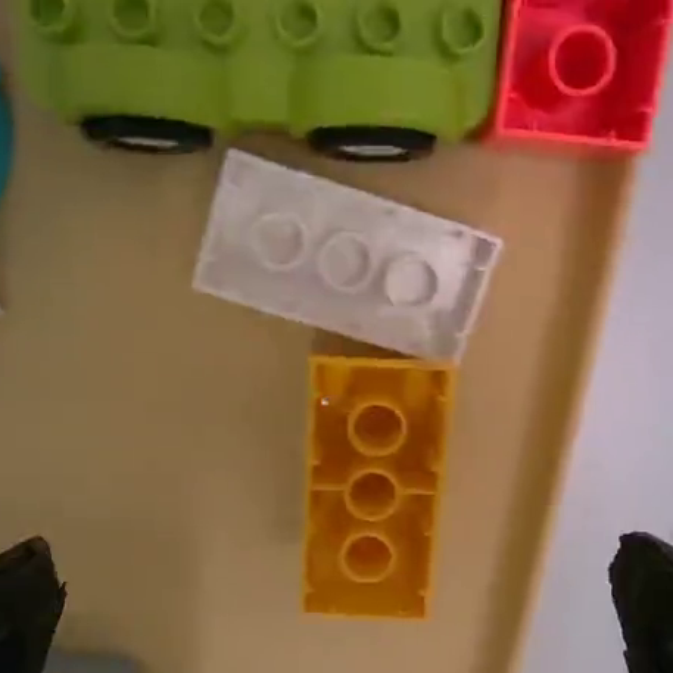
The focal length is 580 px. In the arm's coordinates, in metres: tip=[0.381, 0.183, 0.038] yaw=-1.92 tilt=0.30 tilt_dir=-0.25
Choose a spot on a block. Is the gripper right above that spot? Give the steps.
Block: pixel (379, 411)
Where the gripper would land: (342, 478)
Error right in the image ≈ 0.009 m
Error up in the image ≈ 0.016 m
Image right, in the arm's axes = (cos(yaw), sin(yaw)) = (cos(-1.92), sin(-1.92)) = (-0.342, -0.940)
Image up, in the arm's axes = (-sin(yaw), cos(yaw)) = (0.940, -0.342)
Move = error right × image right + error up × image up = 0.009 × (-0.342, -0.940) + 0.016 × (0.940, -0.342) = (0.012, -0.014) m
New position = tip + move = (0.381, 0.183) + (0.012, -0.014) = (0.393, 0.169) m
Distance to move = √(0.012² + (-0.014)²) = 0.018 m
Lined up (within 0.02 m)? 0.018 < 0.02, so yes
